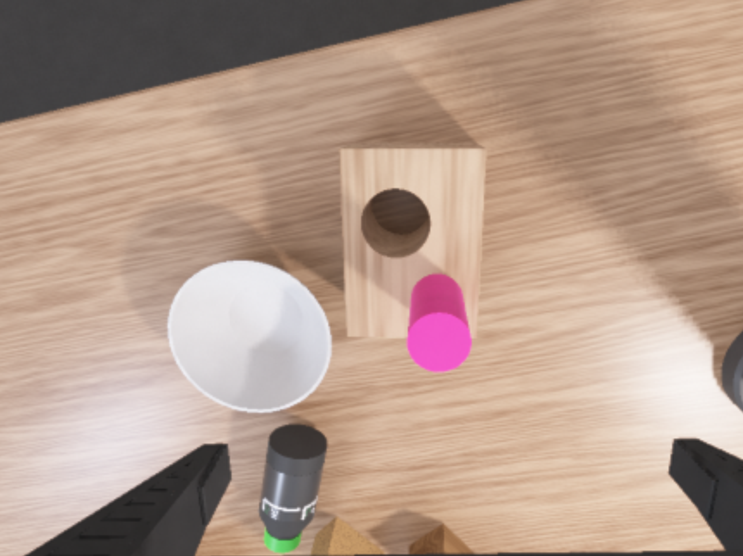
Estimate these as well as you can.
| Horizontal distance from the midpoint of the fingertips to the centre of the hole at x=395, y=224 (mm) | 24 |
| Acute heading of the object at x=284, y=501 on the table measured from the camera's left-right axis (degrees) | 79 |
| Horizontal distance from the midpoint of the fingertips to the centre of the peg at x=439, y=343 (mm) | 38 |
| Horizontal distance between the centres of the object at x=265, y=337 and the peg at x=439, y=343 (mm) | 130 |
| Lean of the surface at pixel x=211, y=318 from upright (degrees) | 40 |
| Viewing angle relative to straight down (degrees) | 18 |
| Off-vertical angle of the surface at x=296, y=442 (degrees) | 0 |
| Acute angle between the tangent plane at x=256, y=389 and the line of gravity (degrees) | 31 |
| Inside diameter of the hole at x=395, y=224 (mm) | 40 |
